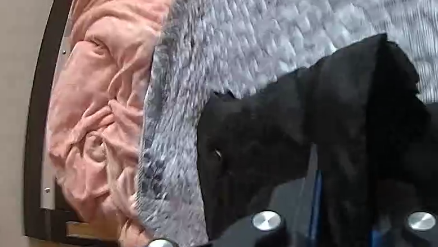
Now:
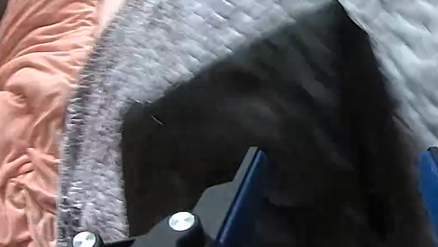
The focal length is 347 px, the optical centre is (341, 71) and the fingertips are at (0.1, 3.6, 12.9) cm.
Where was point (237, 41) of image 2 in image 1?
[356, 21]
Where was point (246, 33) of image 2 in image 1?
[370, 13]
